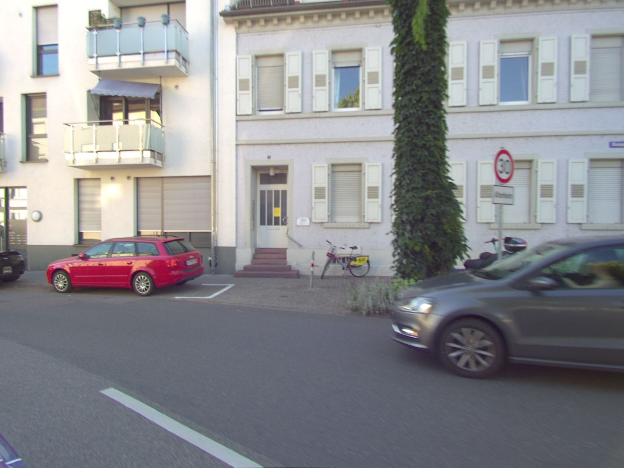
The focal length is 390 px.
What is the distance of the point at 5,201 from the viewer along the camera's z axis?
46.4 ft

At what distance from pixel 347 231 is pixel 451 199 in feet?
17.7

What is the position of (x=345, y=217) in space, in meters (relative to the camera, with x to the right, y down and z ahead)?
(1.08, -0.53, 12.81)

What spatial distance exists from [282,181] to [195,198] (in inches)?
121

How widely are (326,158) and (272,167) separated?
5.98 feet

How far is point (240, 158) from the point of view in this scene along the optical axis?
12947 millimetres

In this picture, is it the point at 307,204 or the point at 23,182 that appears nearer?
the point at 307,204

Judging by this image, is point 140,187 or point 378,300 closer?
point 378,300

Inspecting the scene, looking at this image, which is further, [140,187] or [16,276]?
[140,187]

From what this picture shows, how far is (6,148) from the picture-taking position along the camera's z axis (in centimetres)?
1387

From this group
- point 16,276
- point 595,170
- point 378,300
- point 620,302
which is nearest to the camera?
point 620,302

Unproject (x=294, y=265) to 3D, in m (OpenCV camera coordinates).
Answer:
(-0.60, 1.01, 12.75)

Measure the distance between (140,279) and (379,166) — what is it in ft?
25.4

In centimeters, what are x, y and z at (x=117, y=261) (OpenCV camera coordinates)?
(-500, 70, 975)

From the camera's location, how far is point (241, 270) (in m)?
12.8

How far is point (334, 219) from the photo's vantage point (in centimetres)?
1282

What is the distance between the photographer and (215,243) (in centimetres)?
1298

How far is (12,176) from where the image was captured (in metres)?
13.9

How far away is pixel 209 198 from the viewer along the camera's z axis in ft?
43.4

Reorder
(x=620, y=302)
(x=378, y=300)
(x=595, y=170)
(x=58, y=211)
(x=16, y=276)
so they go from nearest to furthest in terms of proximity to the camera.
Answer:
(x=620, y=302), (x=378, y=300), (x=16, y=276), (x=595, y=170), (x=58, y=211)

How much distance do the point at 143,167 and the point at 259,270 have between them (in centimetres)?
496

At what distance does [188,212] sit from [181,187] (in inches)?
34.5

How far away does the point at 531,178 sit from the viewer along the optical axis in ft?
40.2
